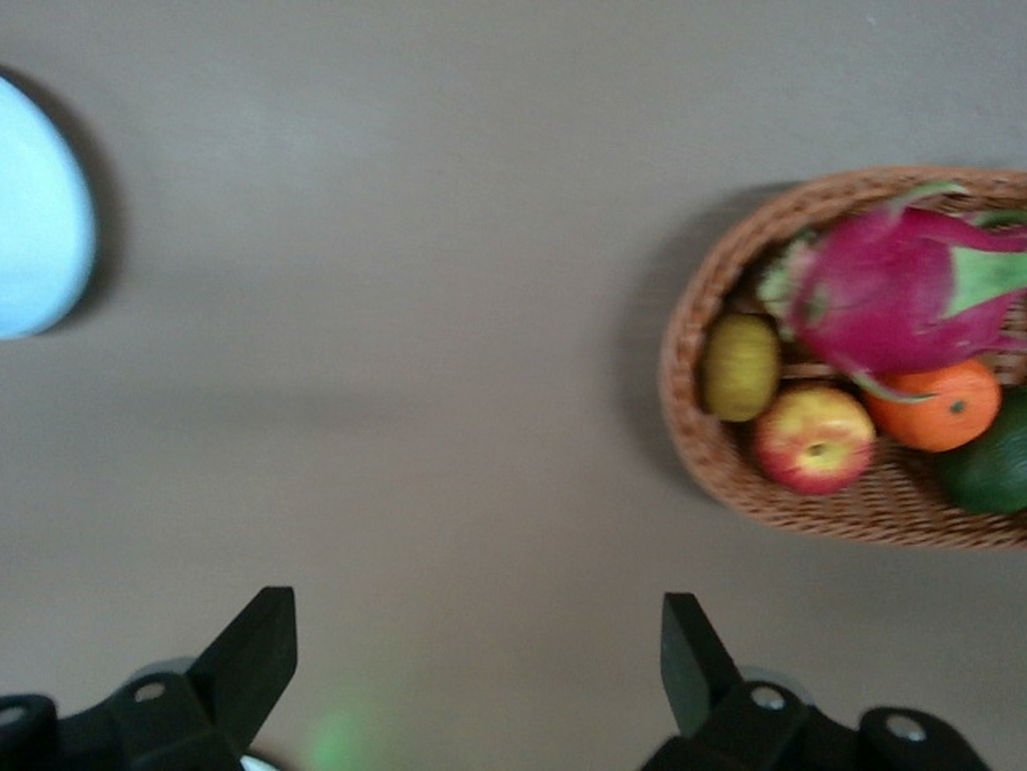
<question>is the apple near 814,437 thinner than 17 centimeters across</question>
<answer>Yes.</answer>
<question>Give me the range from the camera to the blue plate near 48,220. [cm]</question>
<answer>About 45.2 centimeters.</answer>
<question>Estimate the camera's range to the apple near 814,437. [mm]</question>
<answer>About 391 millimeters.</answer>
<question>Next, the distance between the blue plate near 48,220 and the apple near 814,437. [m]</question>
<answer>About 0.557 meters.</answer>
